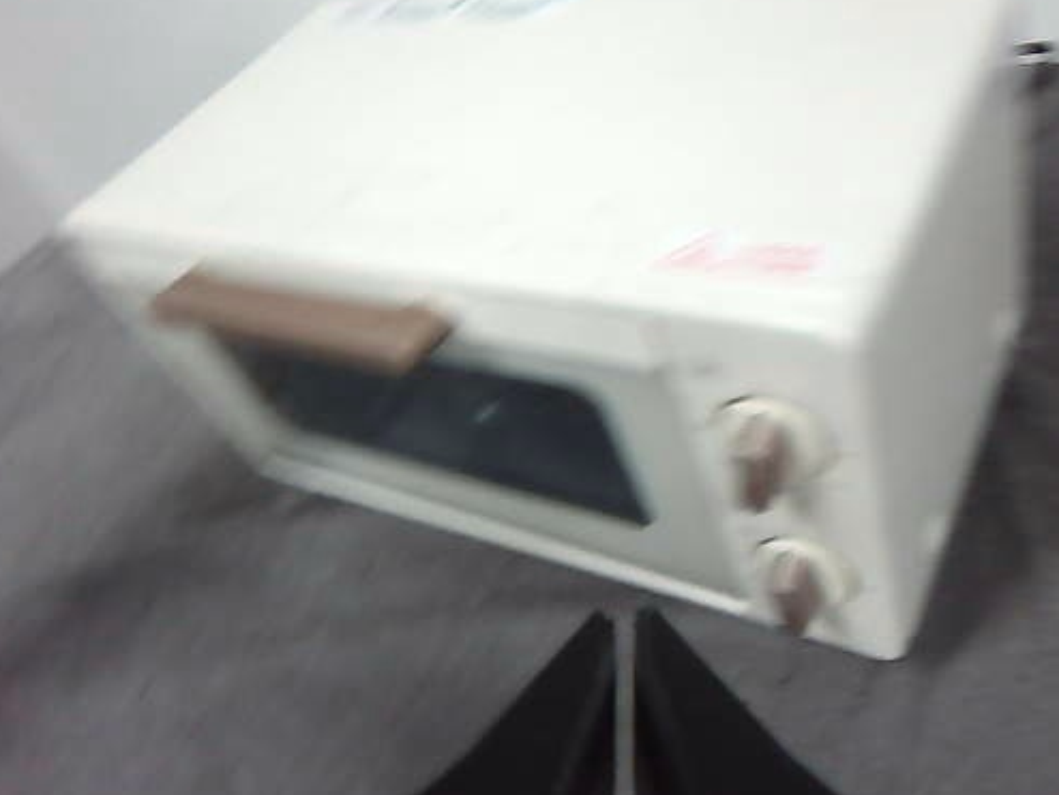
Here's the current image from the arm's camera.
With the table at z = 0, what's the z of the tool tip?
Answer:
27.3 cm.
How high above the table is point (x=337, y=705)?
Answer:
0.0 cm.
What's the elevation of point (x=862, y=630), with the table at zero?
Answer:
4.5 cm.
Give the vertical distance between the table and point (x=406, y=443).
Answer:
5.0 cm.
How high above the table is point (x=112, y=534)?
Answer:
0.0 cm.
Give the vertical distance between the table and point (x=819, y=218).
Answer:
20.4 cm.
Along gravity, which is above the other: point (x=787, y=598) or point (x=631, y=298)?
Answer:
Point (x=631, y=298).
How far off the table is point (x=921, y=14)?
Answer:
20.6 cm.
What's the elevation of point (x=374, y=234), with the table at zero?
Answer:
20.3 cm.
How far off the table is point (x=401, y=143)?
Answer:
20.3 cm.
